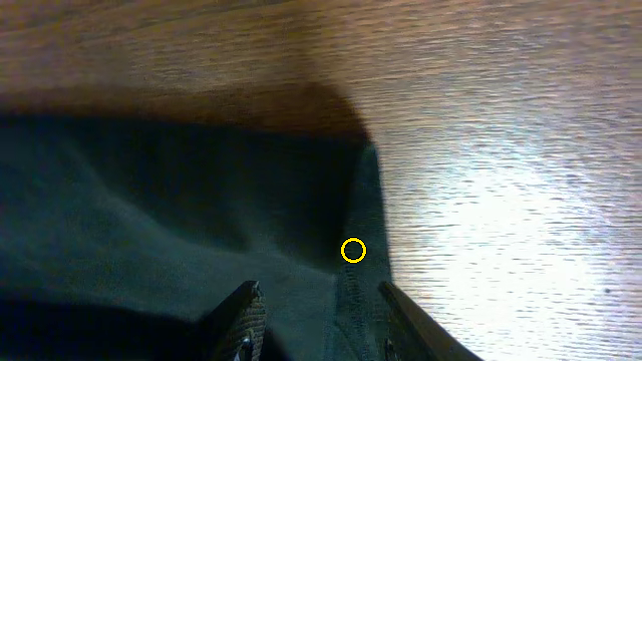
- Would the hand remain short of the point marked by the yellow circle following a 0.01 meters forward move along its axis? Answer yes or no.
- yes
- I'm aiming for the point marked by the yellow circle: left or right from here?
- right
